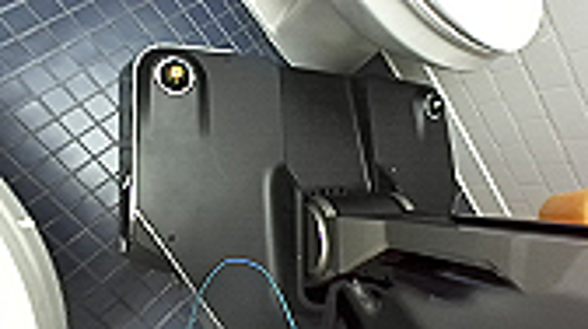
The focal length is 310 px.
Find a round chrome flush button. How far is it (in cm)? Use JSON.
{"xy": [173, 75], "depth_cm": 43.0}
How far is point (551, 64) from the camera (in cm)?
71.4
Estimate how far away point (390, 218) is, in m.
0.363
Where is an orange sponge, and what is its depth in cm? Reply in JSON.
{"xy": [565, 208], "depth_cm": 35.6}
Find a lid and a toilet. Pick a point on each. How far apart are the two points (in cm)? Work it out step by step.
Lid: at (498, 22), depth ≈ 49.6 cm
Toilet: at (449, 33), depth ≈ 47.2 cm
Difference in the image plane ≈ 9.5 cm
Depth difference = 49.6 - 47.2 = 2.4 cm
Total distance = sqrt(difference in the image plane^2 + depth difference^2) = sqrt(9.5^2 + 2.4^2) = 9.8 cm
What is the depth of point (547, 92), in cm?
75.6
